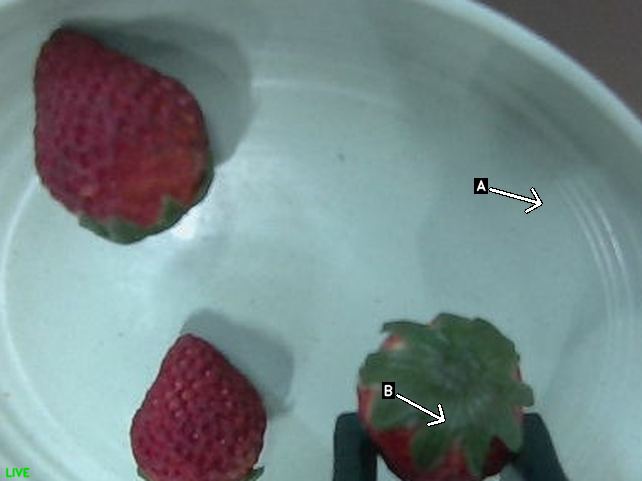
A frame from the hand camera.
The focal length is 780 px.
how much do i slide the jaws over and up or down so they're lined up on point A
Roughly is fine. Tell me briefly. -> 1 inch to the right and 2 inches up.
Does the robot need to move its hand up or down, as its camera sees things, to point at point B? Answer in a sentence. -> Move up in the image.
